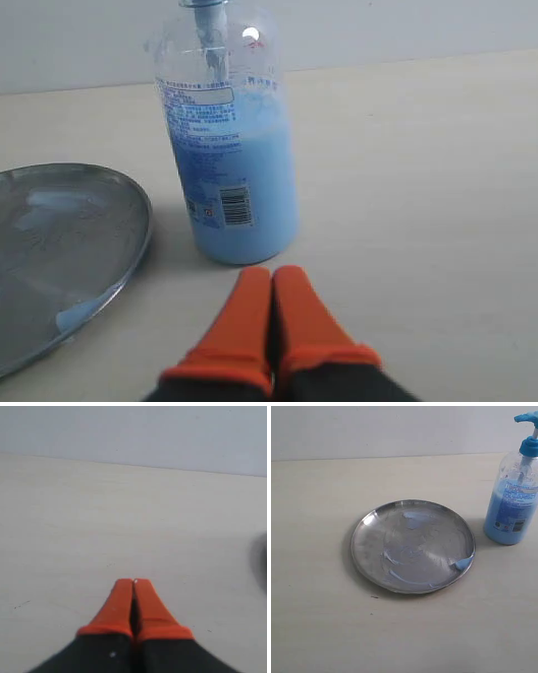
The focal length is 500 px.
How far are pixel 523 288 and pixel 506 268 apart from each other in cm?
2.0

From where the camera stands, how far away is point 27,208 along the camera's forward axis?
48.4 cm

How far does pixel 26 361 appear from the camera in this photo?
333mm

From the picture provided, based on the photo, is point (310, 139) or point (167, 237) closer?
point (167, 237)

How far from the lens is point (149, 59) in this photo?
679 mm

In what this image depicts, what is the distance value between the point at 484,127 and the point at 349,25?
22.5cm

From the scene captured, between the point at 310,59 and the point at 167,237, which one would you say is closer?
the point at 167,237

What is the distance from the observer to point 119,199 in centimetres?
47.1

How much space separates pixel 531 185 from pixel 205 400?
0.43 metres

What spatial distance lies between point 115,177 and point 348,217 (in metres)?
0.23

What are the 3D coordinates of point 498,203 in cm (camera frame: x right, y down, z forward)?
(18.8, 0.2, 41.8)

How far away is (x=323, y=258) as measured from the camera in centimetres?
38.8

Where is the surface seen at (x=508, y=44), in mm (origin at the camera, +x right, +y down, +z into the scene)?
(308, -204, 644)

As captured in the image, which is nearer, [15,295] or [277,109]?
[277,109]

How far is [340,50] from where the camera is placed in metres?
0.66

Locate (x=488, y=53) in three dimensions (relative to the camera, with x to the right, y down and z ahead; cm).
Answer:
(28.8, -19.5, 65.5)

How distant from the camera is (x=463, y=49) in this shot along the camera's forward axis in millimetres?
650

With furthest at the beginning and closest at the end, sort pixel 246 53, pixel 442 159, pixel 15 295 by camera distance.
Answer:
pixel 442 159 → pixel 15 295 → pixel 246 53

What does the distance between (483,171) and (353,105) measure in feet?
0.58

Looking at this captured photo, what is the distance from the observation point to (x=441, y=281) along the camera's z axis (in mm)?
359

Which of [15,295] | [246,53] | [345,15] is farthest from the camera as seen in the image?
[345,15]

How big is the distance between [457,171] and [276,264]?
0.638ft

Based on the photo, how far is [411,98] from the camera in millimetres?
579
